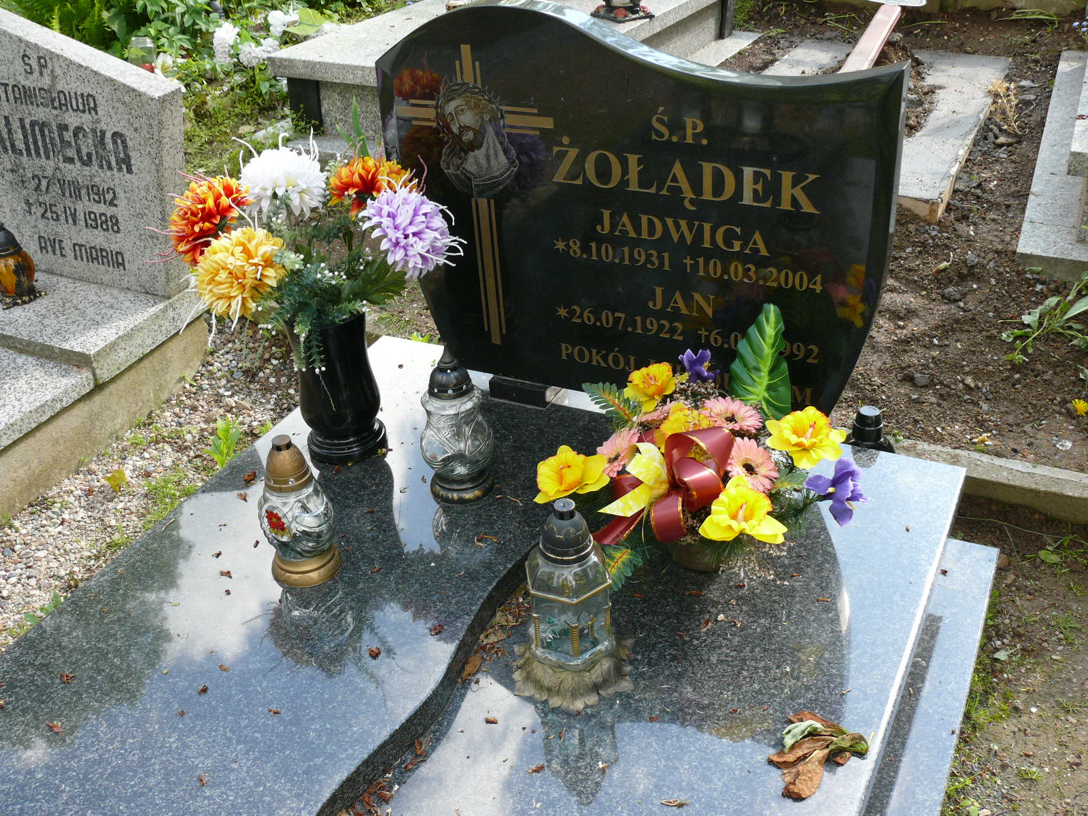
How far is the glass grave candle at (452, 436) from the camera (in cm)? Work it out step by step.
Opposite edges: (447, 347), (447, 504)
Actual size ≈ 26.2 cm
Apparent size = 504 − 347 = 157 px
Focal length ≈ 1100 px
Depth = focal length × actual size ÷ apparent size = 1100 × 26.2 ÷ 157 = 183.6 cm
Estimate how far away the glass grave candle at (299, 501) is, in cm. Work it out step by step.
Opposite edges: (277, 435), (315, 585)
Actual size ≈ 23.7 cm
Apparent size = √((315 − 277)² + (585 − 435)²) = 155 px
Depth = focal length × actual size ÷ apparent size = 1100 × 23.7 ÷ 155 = 168.2 cm
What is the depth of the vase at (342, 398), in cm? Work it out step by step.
Opposite edges: (326, 327), (351, 463)
Actual size ≈ 24.6 cm
Apparent size = √((351 − 326)² + (463 − 327)²) = 138 px
Depth = focal length × actual size ÷ apparent size = 1100 × 24.6 ÷ 138 = 196.1 cm
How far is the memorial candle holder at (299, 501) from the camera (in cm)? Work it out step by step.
Opposite edges: (276, 435), (313, 585)
Actual size ≈ 23.6 cm
Apparent size = √((313 − 276)² + (585 − 435)²) = 154 px
Depth = focal length × actual size ÷ apparent size = 1100 × 23.6 ÷ 154 = 168.6 cm
